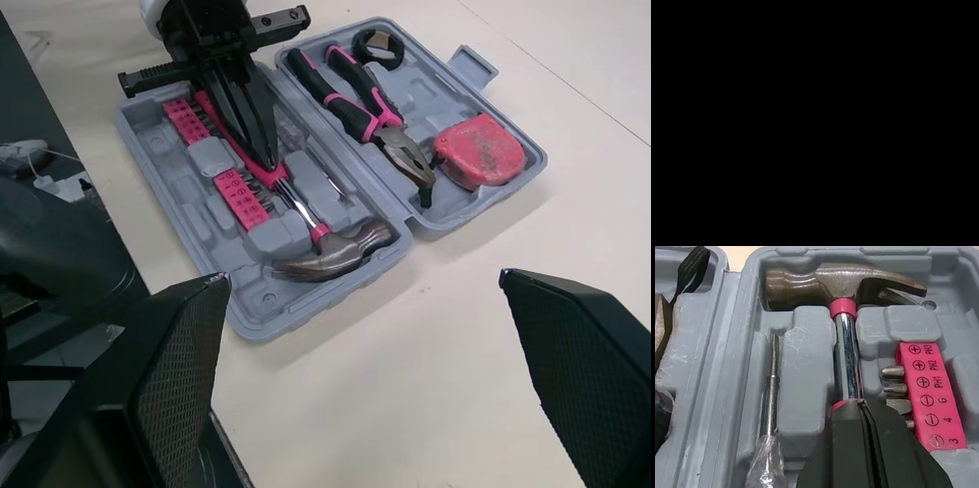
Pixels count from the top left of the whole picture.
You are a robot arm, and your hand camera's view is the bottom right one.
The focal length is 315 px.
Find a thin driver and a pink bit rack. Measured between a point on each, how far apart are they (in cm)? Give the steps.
Thin driver: at (771, 390), depth ≈ 11.2 cm
Pink bit rack: at (927, 393), depth ≈ 11.0 cm
Gap in the image plane ≈ 5.5 cm
Depth gap = 11.2 - 11.0 = 0.2 cm
Distance = √(gap in the image plane² + depth gap²) = √(5.5² + 0.2²) = 5.5 cm
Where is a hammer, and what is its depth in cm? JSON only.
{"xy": [841, 286], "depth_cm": 14.0}
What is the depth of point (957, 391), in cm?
11.4
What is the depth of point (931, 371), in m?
0.115
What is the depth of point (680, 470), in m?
0.095
